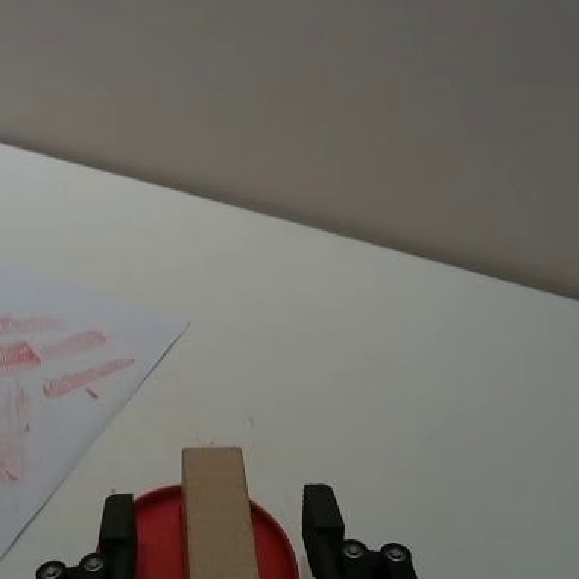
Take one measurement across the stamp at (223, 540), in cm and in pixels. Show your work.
Actual size ≈ 1.7 cm
Opposite edges: (186, 542), (252, 539)
Size in pixels = √((252 - 186)² + (542 - 539)²) = 66 px
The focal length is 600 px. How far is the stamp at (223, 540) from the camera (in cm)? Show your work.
Depth = focal length × actual size / size in pixels = 600 × 1.7 / 66 = 15.5 cm
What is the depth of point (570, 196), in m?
0.301
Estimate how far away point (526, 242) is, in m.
0.326
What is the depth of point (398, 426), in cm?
26.3
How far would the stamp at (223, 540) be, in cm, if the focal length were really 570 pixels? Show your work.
Depth = focal length × actual size / size in pixels = 570 × 1.7 / 66 = 14.7 cm
